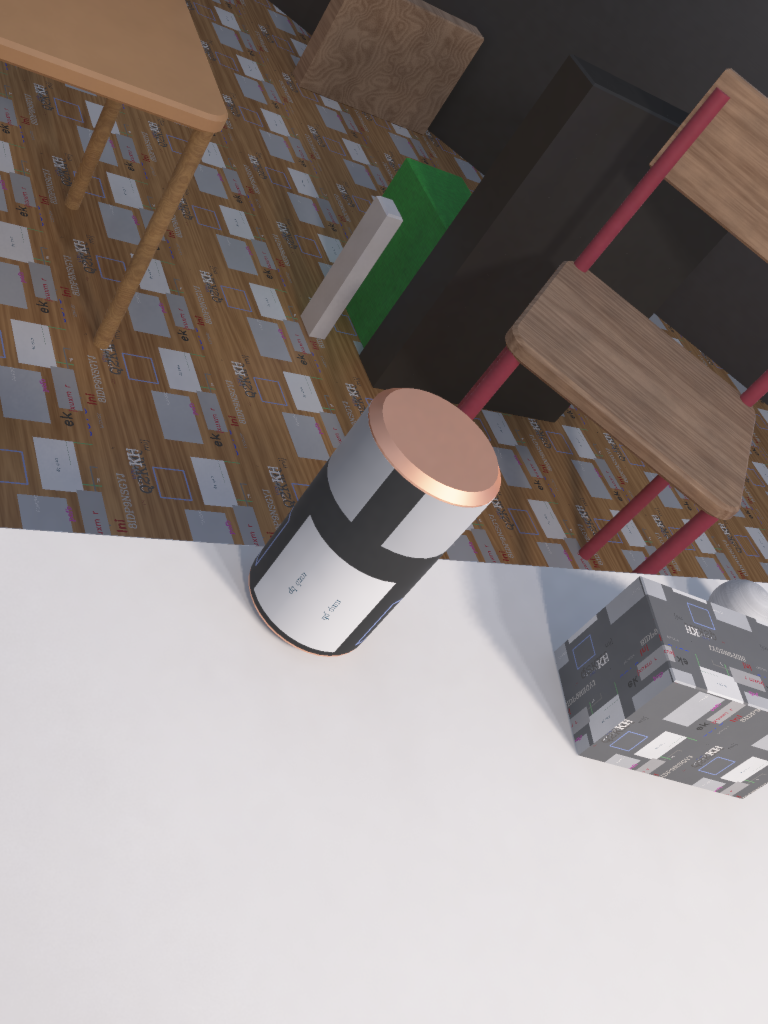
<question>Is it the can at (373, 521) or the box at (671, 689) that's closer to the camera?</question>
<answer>can</answer>
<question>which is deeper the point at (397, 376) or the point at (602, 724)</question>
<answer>point at (397, 376)</answer>
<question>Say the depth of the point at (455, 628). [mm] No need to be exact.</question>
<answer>552</answer>
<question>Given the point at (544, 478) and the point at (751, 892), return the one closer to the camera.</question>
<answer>point at (751, 892)</answer>
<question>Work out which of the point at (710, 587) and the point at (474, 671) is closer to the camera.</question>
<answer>point at (474, 671)</answer>
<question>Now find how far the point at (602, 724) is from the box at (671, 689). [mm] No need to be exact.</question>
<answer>47</answer>
